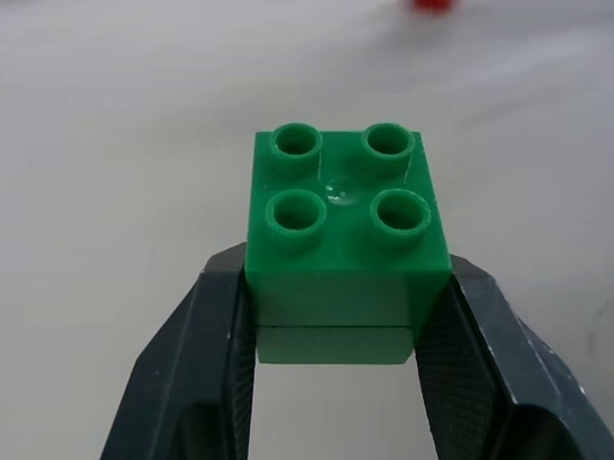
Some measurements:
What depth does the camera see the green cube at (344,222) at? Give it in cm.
It's roughly 8.0 centimeters from the lens.
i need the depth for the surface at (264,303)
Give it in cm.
Its depth is about 8.2 centimeters.
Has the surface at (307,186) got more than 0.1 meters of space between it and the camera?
No
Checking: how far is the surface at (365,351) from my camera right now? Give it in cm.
9.5 centimeters or so.
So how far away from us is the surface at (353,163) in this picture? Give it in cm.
I'd estimate 8.9 centimeters.
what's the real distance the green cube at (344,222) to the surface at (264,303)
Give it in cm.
approx 1.9 centimeters
